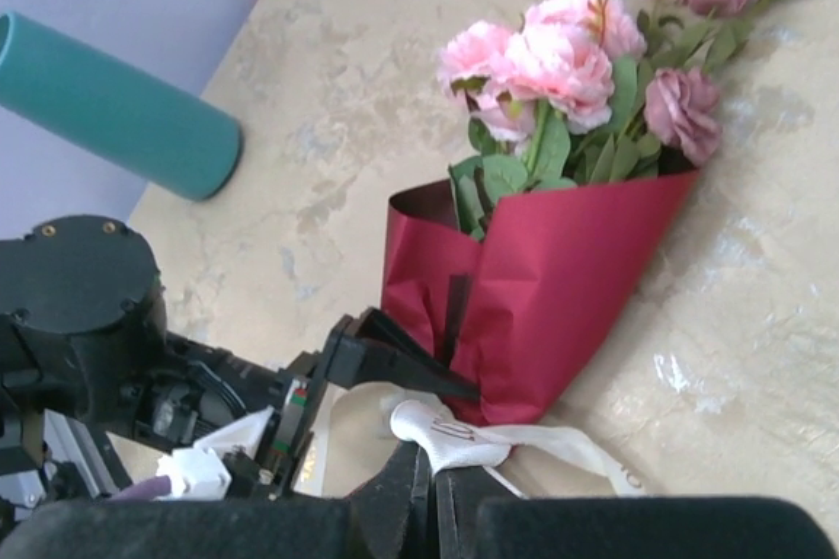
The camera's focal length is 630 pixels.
- To land on the pink bloom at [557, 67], should the bouquet move up or down on screen?
= up
- Is the pink bloom narrow enough to grasp if the fingers open to 0.08 m?
= Yes
